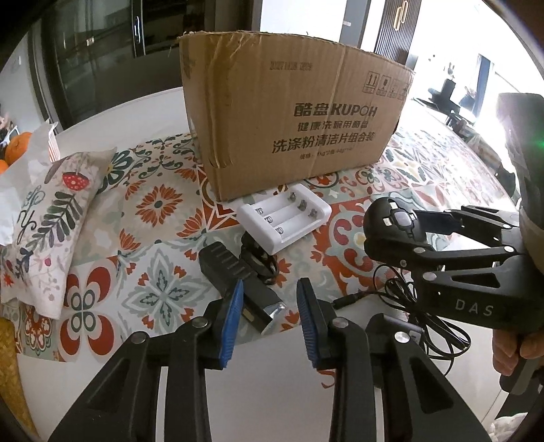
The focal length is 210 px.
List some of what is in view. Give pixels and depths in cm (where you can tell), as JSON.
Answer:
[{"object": "white battery charger", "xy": [284, 218], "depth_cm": 17.6}, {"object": "brown cardboard box", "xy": [292, 112], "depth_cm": 14.3}, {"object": "black flashlight", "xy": [248, 289], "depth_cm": 12.8}, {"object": "floral cushion", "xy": [51, 218]}]

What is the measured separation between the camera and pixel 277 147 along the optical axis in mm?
167

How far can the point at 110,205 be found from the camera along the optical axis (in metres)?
0.189

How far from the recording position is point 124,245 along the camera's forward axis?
0.541 feet

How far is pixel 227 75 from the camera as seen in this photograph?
0.100 metres

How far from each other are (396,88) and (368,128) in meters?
0.059

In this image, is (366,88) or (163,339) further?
(366,88)

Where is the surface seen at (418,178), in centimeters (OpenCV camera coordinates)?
(23.9, -8.5, 26.7)

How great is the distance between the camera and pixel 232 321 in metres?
0.084

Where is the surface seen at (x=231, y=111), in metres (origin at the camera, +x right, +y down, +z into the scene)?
(-0.025, -0.080, 0.122)

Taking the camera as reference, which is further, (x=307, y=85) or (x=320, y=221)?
(x=320, y=221)

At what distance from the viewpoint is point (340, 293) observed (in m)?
0.159

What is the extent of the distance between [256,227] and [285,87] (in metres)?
0.105

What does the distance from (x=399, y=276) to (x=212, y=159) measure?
186 mm

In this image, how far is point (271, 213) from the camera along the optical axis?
0.583 ft

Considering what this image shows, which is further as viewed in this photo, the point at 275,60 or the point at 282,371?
the point at 282,371

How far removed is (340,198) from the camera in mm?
219

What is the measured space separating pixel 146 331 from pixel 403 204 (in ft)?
0.753
